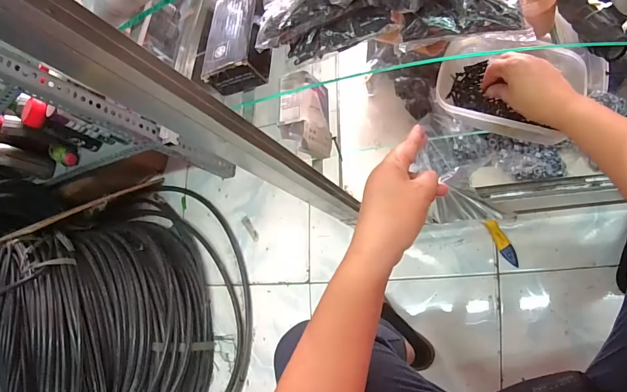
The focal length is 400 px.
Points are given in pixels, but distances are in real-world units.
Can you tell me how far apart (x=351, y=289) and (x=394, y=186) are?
0.296ft

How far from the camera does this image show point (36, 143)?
970 mm

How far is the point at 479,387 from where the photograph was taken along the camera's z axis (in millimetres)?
682

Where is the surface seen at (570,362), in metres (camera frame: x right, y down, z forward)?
(0.494, 0.319, 0.617)

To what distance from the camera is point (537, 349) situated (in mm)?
648

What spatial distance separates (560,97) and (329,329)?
31.2cm

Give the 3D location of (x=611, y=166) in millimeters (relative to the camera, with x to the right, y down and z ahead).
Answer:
(257, -34, 282)

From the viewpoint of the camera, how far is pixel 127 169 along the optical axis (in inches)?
46.28

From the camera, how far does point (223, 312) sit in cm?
98.1

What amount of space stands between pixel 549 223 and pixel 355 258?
0.579 m

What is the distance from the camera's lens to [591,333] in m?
0.614

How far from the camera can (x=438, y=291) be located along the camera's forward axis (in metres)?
0.758

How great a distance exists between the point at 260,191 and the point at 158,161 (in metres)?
0.420

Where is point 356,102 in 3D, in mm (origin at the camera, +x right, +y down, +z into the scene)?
(80, -182, 769)

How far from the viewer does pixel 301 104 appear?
0.526 m

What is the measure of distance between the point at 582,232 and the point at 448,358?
374 mm

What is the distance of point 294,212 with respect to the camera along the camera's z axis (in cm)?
97.3

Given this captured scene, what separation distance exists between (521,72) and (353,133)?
1.381ft
